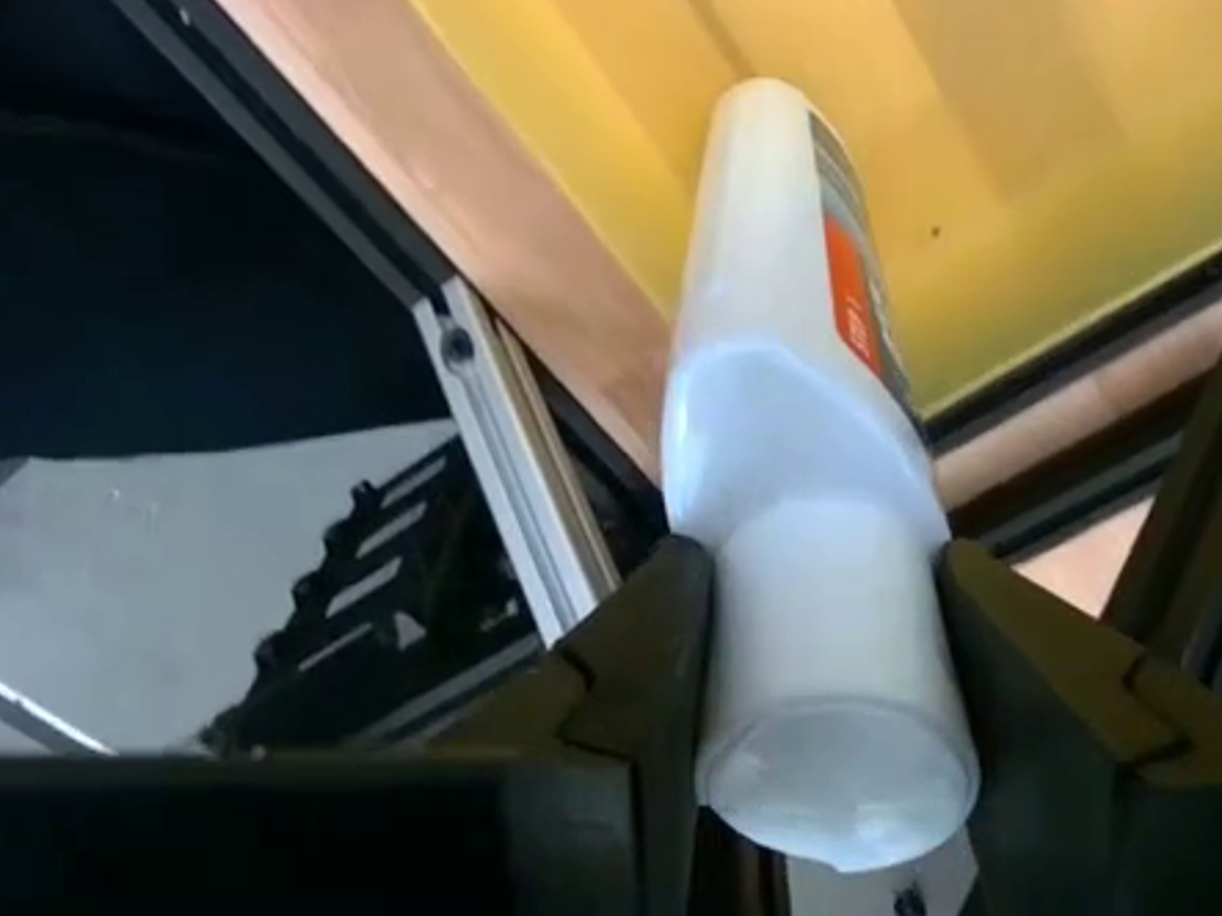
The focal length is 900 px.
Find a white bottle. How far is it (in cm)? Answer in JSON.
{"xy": [837, 773], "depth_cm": 8.1}
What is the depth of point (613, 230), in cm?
20.7
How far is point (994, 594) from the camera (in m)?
0.09
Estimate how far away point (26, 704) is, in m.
1.46
